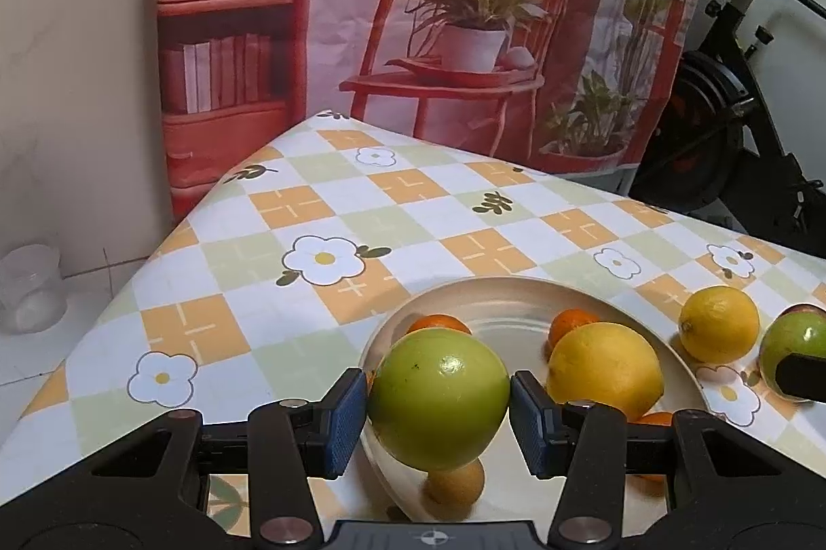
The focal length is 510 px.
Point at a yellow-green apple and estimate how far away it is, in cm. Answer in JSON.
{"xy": [439, 400], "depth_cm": 13.2}
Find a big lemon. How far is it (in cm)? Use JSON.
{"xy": [603, 369], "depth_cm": 22.5}
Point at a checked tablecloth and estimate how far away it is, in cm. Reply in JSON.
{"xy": [283, 278], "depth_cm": 31.6}
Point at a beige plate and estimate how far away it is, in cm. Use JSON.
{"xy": [500, 308], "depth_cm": 30.7}
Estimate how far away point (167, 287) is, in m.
0.287
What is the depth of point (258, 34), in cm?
61.5
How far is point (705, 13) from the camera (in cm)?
117.1
